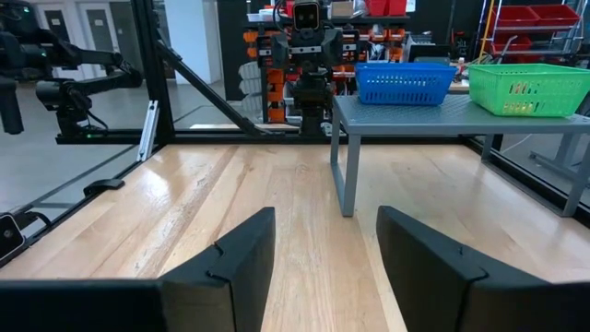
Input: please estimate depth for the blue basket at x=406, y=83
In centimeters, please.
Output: 45.3 centimetres.
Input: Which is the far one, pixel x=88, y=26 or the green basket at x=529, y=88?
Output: Pixel x=88, y=26.
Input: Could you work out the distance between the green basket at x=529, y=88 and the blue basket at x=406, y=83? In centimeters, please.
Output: 15.3 centimetres.
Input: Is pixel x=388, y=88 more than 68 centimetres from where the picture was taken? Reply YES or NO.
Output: NO.
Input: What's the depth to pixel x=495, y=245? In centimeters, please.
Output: 35.9 centimetres.
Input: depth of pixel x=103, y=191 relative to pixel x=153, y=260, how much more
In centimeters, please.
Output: 16.8 centimetres.
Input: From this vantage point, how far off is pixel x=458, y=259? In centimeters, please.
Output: 6.6 centimetres.
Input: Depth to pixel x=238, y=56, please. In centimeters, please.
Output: 418.3 centimetres.
